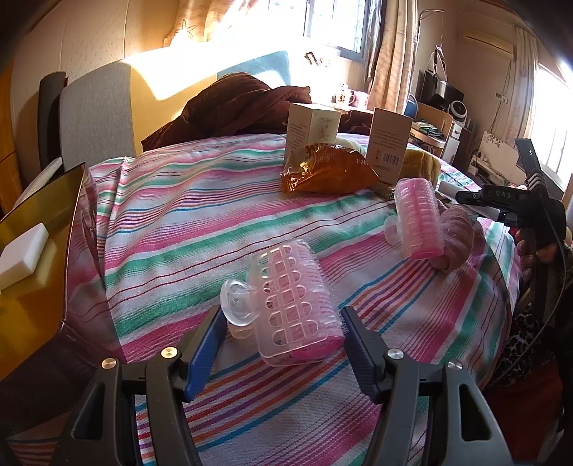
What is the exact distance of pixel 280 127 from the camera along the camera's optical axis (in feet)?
1.394

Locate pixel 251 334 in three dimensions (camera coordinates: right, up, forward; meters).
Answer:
(-0.016, -0.044, 0.110)

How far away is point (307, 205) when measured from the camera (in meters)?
0.222

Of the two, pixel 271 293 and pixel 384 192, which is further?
pixel 384 192

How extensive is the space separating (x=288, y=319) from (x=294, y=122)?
0.257 meters

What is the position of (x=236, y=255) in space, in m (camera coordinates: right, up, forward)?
(-0.033, -0.003, 0.159)

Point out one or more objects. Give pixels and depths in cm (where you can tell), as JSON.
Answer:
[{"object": "striped bedspread", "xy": [179, 222], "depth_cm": 17.9}, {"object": "pink hair roller", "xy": [294, 305], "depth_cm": 10.0}, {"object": "orange snack packet", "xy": [330, 171], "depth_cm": 22.4}, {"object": "gold-lined box", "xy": [39, 305]}]

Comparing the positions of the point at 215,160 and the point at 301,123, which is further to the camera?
the point at 215,160

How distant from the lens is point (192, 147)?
34.4cm

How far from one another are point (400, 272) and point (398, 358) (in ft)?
0.362

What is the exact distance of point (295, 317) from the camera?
9.6cm

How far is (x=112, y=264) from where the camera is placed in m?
0.135

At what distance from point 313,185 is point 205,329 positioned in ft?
0.616

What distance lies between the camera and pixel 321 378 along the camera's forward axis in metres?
0.097

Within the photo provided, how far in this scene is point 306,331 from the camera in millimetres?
90

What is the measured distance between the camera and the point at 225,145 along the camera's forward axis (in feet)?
1.153

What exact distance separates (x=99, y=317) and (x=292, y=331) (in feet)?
0.406

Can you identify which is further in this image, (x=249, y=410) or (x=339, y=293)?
(x=339, y=293)
